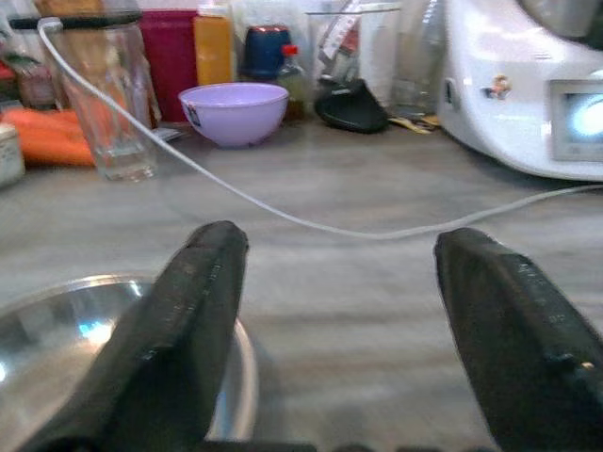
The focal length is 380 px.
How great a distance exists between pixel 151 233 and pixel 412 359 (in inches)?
8.24

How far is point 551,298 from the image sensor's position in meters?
0.066

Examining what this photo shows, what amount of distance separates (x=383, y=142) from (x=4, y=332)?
416 millimetres

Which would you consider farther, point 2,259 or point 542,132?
point 542,132

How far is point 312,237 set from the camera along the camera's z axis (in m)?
0.281

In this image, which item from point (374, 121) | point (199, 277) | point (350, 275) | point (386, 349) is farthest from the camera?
point (374, 121)

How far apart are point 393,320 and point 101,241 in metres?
0.216

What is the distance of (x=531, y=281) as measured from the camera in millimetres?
69

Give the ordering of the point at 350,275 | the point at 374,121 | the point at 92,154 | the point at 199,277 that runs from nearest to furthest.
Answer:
the point at 199,277 → the point at 350,275 → the point at 92,154 → the point at 374,121

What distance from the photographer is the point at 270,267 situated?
250 mm

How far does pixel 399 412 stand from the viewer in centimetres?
15.9

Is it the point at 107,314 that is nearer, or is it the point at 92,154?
the point at 107,314

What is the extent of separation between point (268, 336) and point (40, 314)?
111 millimetres

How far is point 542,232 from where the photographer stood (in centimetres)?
28.5

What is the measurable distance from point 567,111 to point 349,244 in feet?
0.806

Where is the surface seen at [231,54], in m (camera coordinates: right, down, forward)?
(-0.101, -0.233, 0.542)

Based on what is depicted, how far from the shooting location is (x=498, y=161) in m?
0.414

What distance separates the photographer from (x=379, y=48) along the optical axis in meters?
0.539

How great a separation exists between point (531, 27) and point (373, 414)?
1.332 ft

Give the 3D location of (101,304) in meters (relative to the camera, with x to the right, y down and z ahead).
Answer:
(-0.102, 0.044, 0.194)

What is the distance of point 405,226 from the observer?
0.964 feet

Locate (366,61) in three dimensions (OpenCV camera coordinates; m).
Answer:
(0.090, -0.223, 0.545)

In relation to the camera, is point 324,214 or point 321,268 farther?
point 324,214
